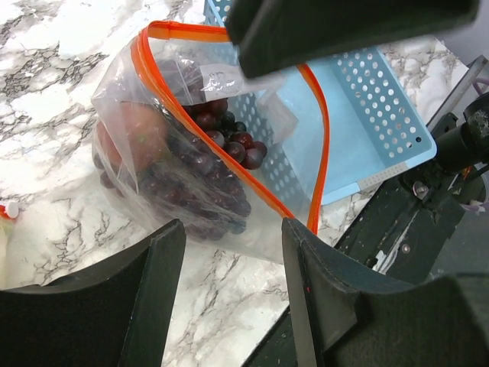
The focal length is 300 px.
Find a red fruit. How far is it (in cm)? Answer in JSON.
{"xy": [243, 138], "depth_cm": 28.0}
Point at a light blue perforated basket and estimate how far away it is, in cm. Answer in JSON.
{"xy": [380, 138], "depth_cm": 43.8}
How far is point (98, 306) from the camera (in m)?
0.062
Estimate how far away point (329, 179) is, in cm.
41.0
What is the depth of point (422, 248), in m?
0.417
